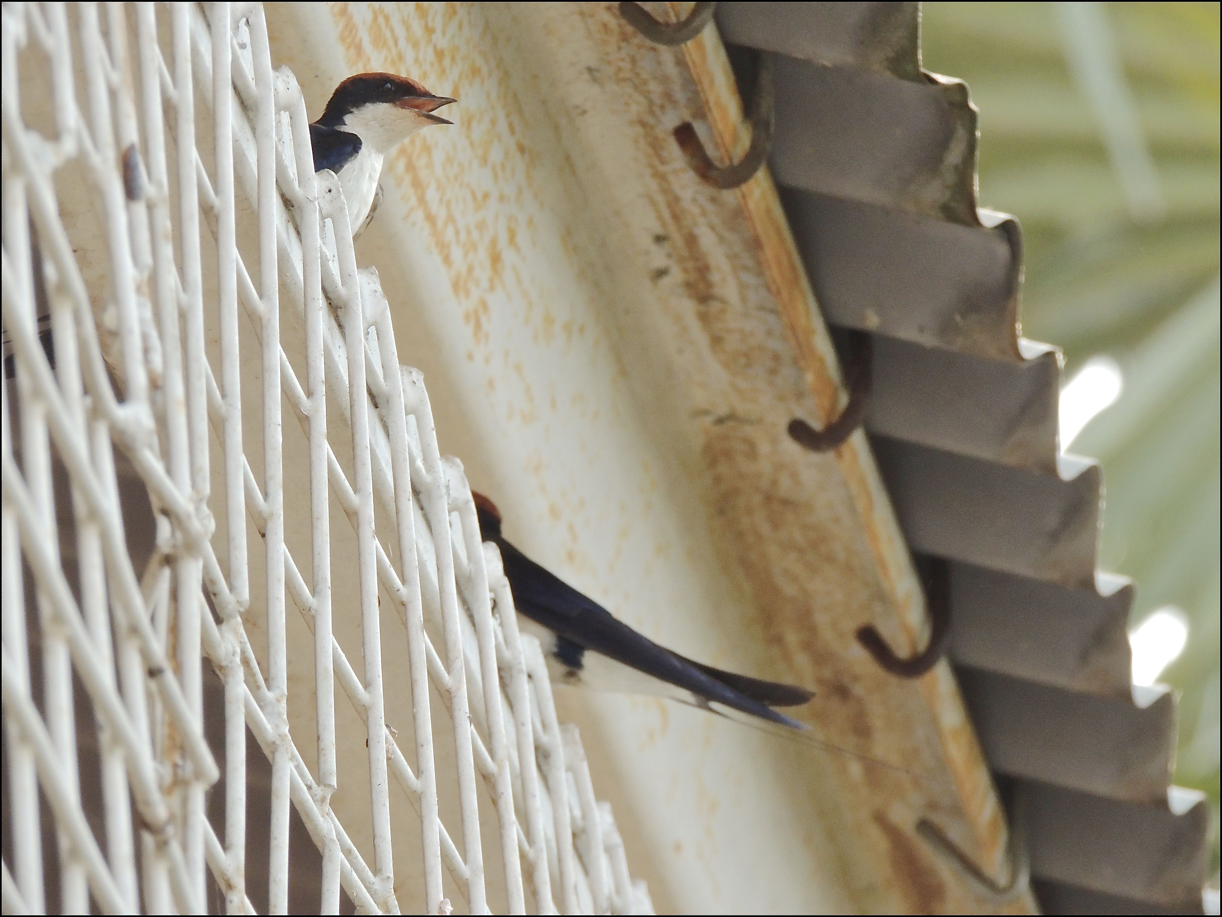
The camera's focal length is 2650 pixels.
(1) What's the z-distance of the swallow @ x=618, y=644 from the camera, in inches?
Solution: It's 27.2 in away.
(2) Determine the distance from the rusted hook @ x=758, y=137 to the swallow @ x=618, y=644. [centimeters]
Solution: It comes to 13.6 cm.
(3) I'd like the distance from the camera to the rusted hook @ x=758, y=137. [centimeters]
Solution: Roughly 67.8 cm.
